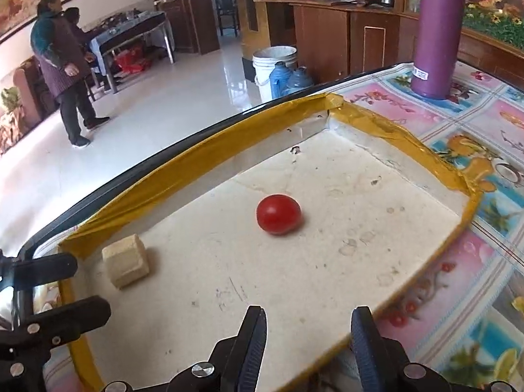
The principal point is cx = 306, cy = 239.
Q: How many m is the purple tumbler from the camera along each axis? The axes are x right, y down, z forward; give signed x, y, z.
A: [0.189, -0.250, 0.320]
